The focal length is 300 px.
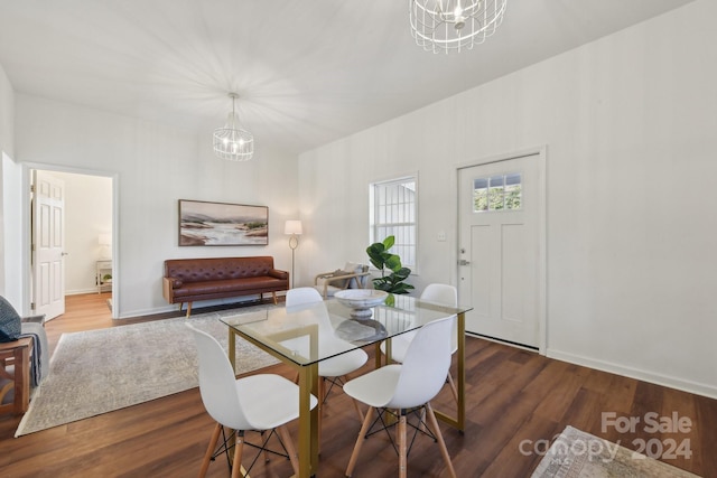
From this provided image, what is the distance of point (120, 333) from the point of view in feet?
12.1

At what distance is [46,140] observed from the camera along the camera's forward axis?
3.92 metres

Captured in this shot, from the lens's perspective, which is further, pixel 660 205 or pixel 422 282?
pixel 422 282

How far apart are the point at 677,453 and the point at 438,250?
2570 millimetres

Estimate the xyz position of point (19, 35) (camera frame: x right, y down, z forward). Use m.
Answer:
(-2.98, -1.80, 2.65)

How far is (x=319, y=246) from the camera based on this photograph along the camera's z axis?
5.86 meters

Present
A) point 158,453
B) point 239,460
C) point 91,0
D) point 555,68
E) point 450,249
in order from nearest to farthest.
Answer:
point 239,460, point 158,453, point 91,0, point 555,68, point 450,249

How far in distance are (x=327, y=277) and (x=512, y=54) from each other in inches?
141

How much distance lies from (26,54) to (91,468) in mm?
3798

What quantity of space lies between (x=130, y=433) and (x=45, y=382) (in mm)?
1265

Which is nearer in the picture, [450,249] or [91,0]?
[91,0]

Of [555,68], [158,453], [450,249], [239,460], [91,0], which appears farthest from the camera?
[450,249]

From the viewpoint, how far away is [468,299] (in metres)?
3.64

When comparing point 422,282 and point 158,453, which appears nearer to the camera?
point 158,453

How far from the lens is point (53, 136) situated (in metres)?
3.96

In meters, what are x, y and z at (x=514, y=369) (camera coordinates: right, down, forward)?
(1.40, 1.17, 2.70)

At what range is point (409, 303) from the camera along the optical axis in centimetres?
227

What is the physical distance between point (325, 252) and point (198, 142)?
2881mm

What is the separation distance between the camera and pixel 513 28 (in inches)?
101

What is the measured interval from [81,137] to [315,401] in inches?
199

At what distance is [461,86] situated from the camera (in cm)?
352

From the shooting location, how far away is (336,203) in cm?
550

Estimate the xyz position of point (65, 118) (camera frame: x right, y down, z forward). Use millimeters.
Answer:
(-3933, -1624, 4043)
